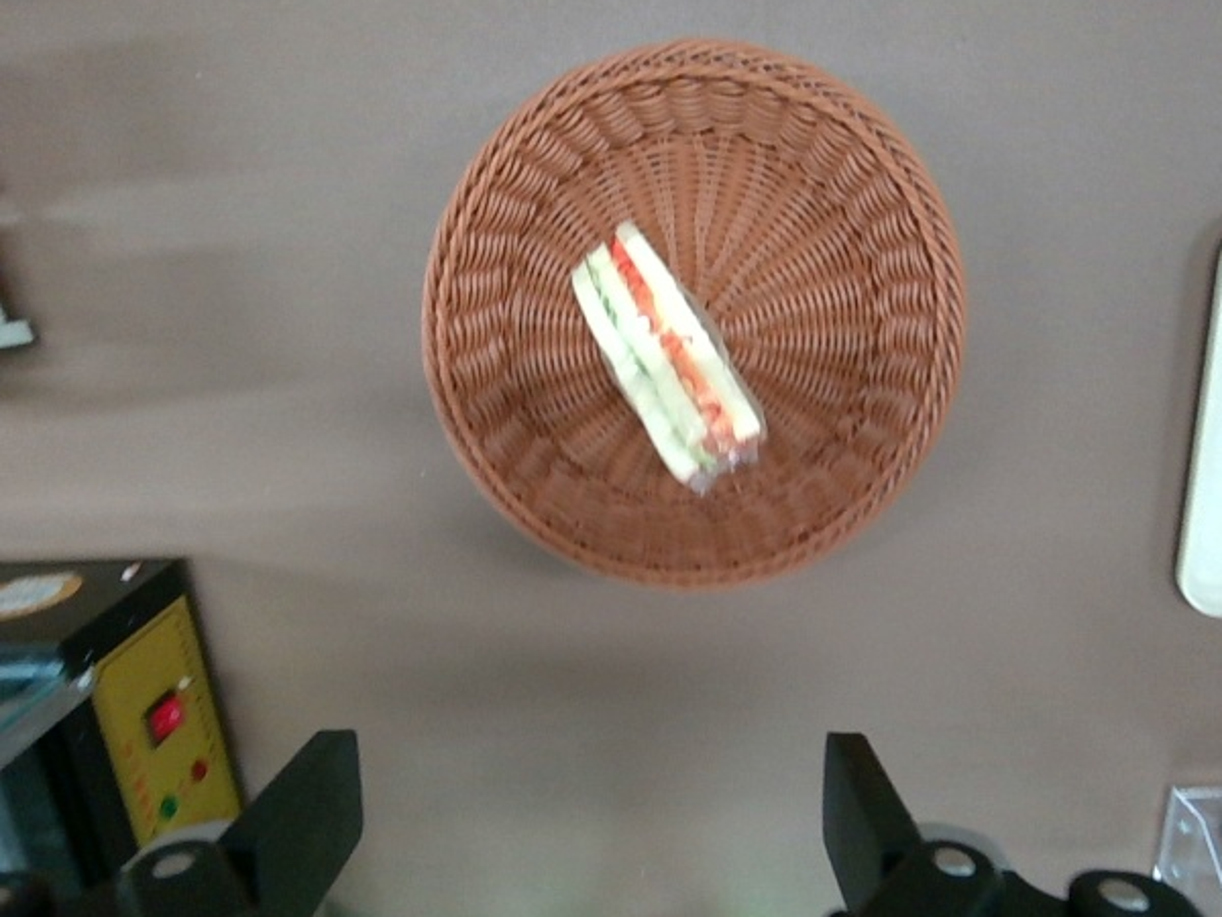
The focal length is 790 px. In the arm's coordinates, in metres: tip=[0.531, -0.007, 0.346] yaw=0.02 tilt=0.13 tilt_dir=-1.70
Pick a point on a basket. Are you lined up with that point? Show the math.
Basket: at (781, 194)
Spot straight below the gripper: (644, 408)
Offset right in the image ~ 0.080 m
Offset up in the image ~ 0.125 m
Image right, in the arm's axes = (cos(yaw), sin(yaw)) = (cos(0.02), sin(0.02)) = (1.000, 0.020)
Image up, in the arm's axes = (-sin(yaw), cos(yaw)) = (-0.020, 1.000)
Move = offset right * image right + offset up * image up = 0.080 * (1.000, 0.020) + 0.125 * (-0.020, 1.000) = (0.077, 0.127) m
Target = tip + move = (0.531, -0.007) + (0.077, 0.127) = (0.608, 0.120) m
Length of the move = sqrt(0.077**2 + 0.127**2) = 0.149 m
Lined up (within 0.02 m)? 0.149 >= 0.02, so no
